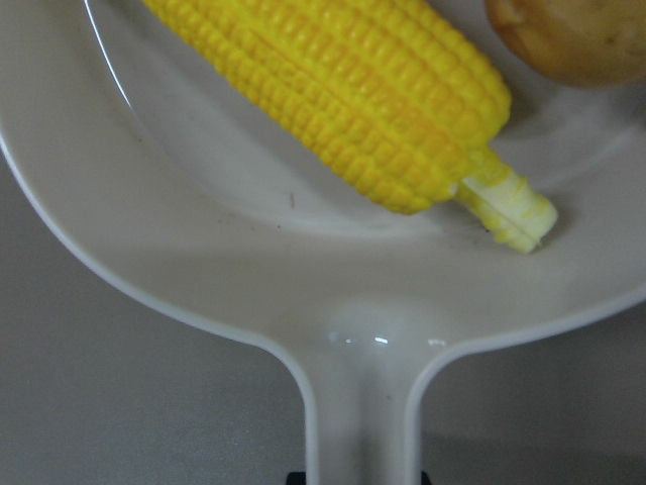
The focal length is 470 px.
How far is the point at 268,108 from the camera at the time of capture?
5.74 inches

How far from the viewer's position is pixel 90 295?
0.23 metres

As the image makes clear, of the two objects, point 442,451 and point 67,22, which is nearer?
point 67,22

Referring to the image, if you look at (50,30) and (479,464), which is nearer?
(50,30)

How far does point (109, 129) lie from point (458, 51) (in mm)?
127

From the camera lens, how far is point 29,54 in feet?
0.52

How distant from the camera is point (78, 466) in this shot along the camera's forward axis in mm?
268

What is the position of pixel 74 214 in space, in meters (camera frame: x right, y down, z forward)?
(-0.079, -0.010, 0.148)

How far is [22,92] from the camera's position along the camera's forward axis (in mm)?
152

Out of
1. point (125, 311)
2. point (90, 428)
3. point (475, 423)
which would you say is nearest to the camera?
point (475, 423)

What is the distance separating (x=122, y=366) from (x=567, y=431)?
20.7 cm

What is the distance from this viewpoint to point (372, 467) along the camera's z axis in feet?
0.50

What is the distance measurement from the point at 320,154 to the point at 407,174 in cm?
2.8

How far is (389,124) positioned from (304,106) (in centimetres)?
2.6

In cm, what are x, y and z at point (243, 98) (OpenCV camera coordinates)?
(-3.1, -5.7, 18.3)

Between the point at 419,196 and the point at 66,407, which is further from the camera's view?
the point at 66,407

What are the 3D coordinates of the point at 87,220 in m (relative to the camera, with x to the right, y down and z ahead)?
(-0.076, -0.008, 0.150)

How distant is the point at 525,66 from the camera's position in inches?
6.11

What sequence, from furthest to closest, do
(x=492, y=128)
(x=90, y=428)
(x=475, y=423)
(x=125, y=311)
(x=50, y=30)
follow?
1. (x=90, y=428)
2. (x=125, y=311)
3. (x=475, y=423)
4. (x=50, y=30)
5. (x=492, y=128)

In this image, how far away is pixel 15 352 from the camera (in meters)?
0.26

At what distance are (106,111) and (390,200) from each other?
114 millimetres

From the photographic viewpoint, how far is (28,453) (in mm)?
276
